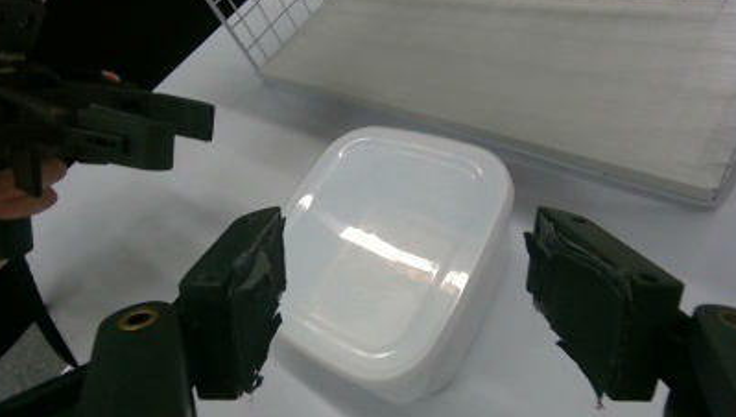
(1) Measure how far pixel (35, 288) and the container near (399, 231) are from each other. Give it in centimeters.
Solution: Approximately 37.8 cm.
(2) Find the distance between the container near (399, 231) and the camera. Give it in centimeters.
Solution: Approximately 19.1 cm.
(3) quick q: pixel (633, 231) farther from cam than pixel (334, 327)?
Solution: Yes.
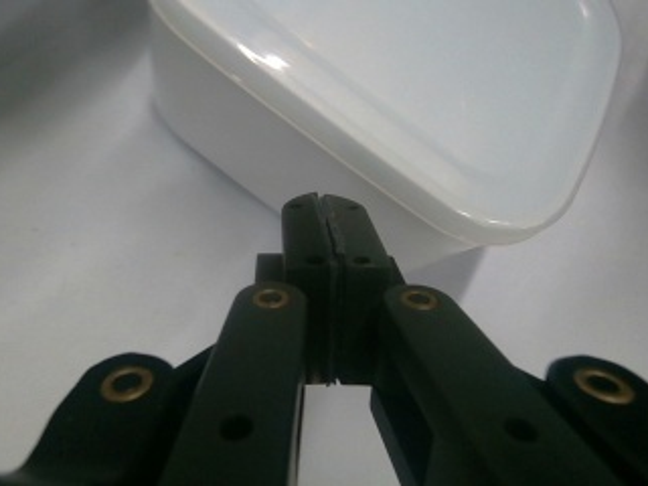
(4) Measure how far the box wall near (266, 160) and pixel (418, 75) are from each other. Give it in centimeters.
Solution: Approximately 4.6 cm.
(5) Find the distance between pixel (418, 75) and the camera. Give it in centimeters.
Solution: Approximately 11.2 cm.
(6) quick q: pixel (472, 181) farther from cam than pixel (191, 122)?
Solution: No.
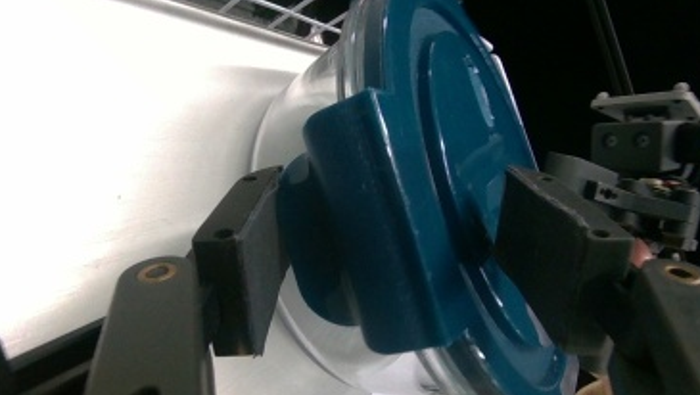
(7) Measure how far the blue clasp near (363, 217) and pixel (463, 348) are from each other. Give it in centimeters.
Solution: Approximately 3.6 cm.
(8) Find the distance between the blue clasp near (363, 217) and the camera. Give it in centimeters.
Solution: Approximately 8.2 cm.
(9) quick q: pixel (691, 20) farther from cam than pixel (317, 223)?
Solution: Yes.
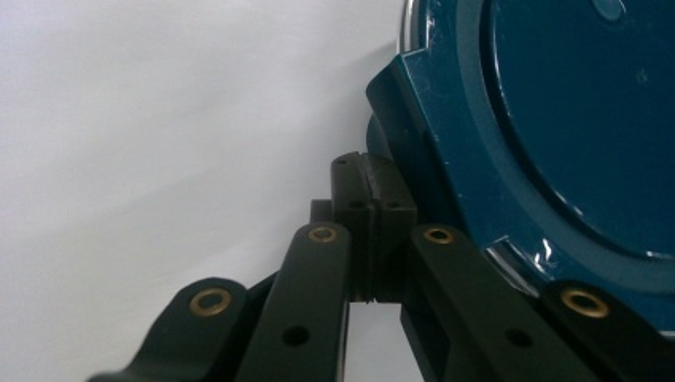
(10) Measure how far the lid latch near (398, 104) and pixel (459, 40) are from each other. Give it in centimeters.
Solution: Approximately 2.4 cm.
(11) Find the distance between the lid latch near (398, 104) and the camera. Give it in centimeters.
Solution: Approximately 9.5 cm.
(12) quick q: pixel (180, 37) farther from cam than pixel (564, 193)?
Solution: Yes.
